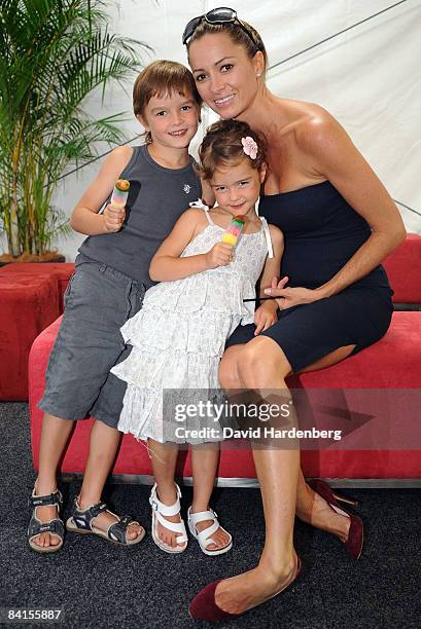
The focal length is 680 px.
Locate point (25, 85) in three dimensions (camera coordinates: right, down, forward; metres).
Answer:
(-0.90, -1.11, 3.30)

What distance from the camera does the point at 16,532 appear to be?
1.81 meters

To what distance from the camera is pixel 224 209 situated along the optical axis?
1801 millimetres

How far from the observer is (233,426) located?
1755 mm

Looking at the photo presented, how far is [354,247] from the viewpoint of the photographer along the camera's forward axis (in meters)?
1.84

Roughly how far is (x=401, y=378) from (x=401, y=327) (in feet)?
0.81

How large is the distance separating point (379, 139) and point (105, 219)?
268 cm

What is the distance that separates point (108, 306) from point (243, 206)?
0.45 m

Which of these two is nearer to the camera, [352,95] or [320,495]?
[320,495]

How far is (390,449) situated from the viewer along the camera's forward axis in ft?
6.29

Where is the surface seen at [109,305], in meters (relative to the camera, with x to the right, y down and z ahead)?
(-0.27, -0.02, 1.84)

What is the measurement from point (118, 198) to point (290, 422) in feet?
2.24

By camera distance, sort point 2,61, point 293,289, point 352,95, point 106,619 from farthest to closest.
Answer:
point 352,95 > point 2,61 > point 293,289 > point 106,619

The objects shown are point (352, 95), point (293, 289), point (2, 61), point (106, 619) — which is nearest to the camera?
point (106, 619)

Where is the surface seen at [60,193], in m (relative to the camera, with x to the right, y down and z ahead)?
(-0.91, -0.74, 4.15)

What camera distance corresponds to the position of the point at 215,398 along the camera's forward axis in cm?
172

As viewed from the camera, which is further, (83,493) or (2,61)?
(2,61)

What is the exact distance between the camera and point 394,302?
3.50 meters

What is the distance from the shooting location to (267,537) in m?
1.46

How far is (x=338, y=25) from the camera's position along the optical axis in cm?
388

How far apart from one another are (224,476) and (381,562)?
49 centimetres

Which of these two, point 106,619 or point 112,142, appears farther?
point 112,142

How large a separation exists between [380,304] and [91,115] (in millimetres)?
2735
